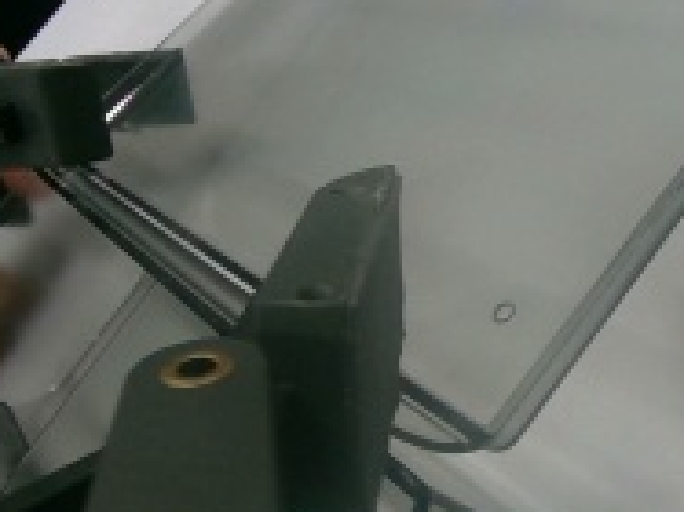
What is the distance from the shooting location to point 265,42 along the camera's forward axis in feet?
0.925

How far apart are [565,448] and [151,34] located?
30.3 centimetres

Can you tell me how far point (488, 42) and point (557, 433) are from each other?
10.8 cm

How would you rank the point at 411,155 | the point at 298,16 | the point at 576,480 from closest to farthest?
1. the point at 576,480
2. the point at 411,155
3. the point at 298,16

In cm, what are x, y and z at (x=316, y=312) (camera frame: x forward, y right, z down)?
(7.5, -0.2, 0.5)

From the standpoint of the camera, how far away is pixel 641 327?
127 mm

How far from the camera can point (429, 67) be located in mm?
207

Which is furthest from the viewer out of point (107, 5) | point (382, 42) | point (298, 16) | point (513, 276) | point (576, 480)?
point (107, 5)

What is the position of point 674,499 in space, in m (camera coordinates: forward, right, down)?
(0.109, 0.048, 0.036)

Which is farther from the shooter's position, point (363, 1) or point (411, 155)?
point (363, 1)

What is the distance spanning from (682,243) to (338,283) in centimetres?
7.4

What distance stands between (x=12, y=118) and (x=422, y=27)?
10.4cm

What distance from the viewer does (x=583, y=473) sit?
121mm

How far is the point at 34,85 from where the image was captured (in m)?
0.195

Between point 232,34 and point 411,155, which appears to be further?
point 232,34

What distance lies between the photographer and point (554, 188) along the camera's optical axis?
15.4 cm

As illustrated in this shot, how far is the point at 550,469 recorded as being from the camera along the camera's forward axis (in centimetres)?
12.6

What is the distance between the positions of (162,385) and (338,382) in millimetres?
15

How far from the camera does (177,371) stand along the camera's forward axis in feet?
0.246

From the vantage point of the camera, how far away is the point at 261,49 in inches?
10.99

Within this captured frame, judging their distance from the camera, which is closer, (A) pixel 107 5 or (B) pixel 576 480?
(B) pixel 576 480

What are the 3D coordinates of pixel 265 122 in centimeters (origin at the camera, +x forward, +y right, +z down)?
(24.7, -2.2, -4.0)

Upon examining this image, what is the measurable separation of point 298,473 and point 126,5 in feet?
1.255
